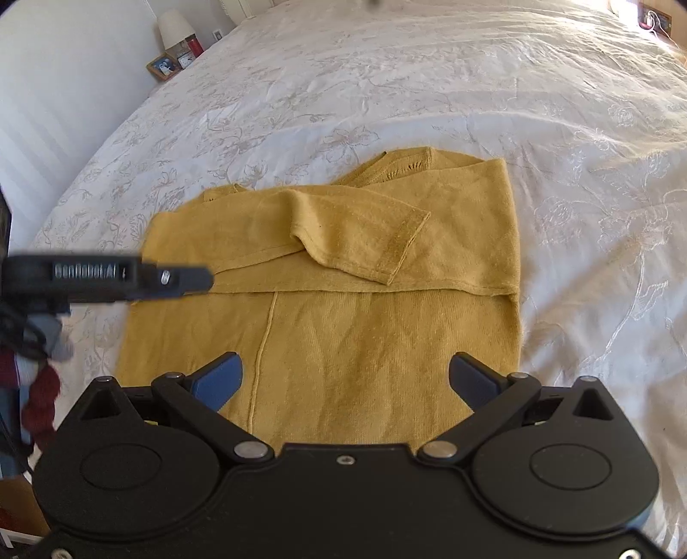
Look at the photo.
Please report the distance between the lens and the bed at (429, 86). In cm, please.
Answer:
About 40.8 cm
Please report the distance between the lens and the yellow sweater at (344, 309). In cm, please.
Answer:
About 25.6 cm
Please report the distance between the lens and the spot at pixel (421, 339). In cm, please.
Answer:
About 22.0 cm
